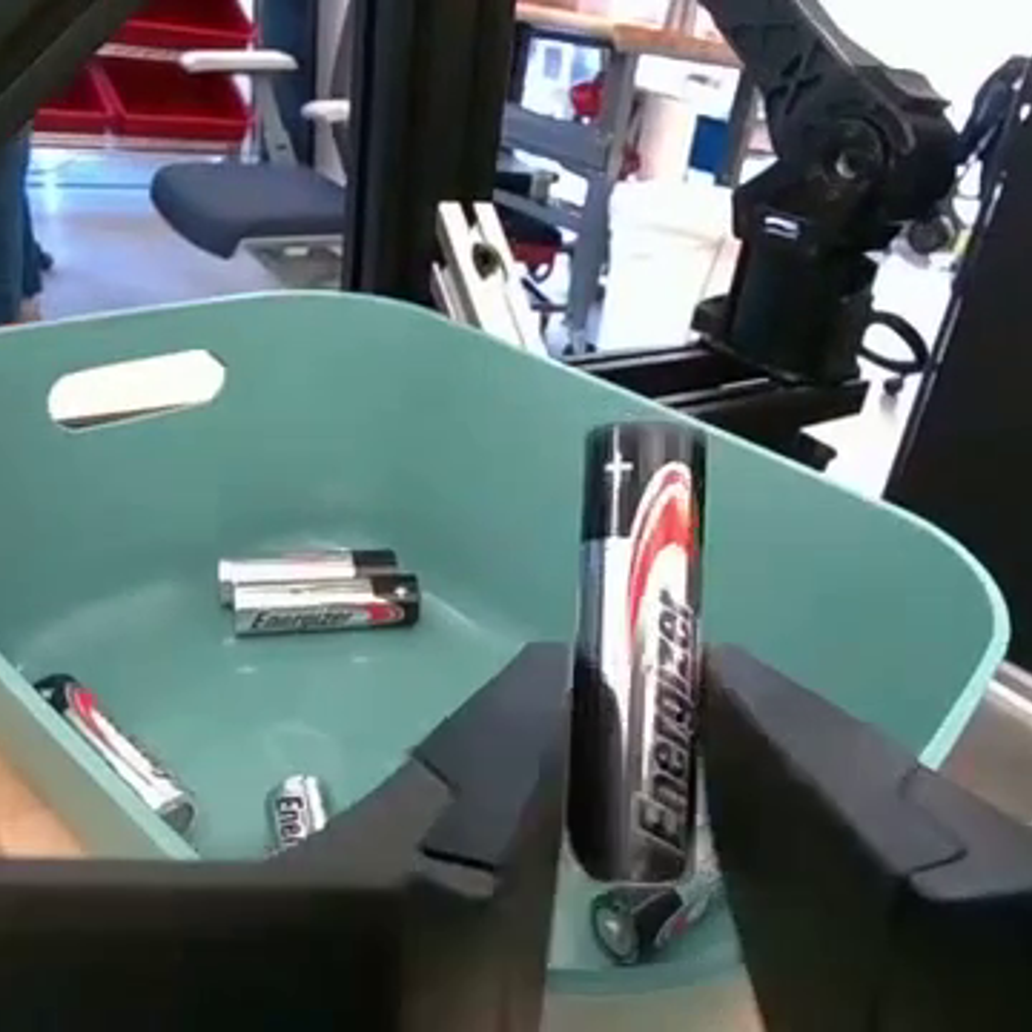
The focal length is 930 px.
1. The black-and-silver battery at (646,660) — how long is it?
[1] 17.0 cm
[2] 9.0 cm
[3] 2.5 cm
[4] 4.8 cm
[4]
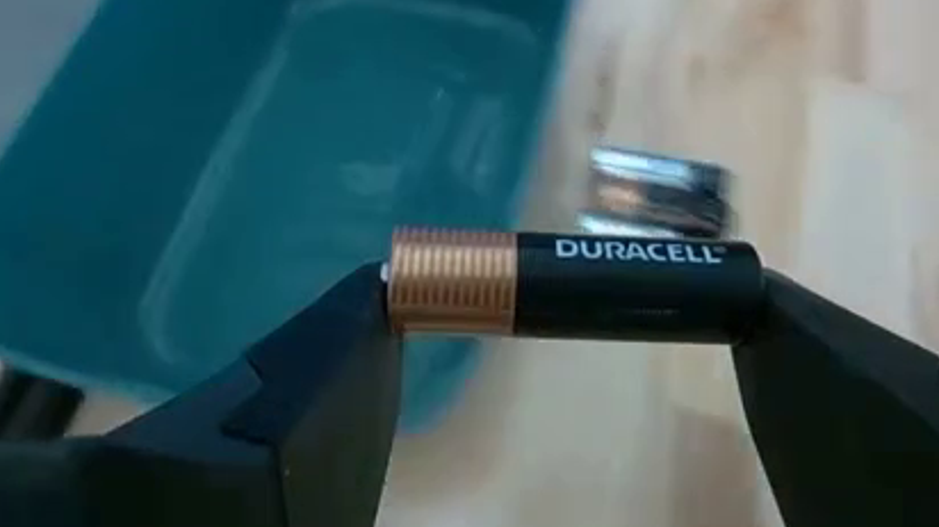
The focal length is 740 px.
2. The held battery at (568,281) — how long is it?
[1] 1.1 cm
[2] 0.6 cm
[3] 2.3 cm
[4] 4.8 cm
[4]
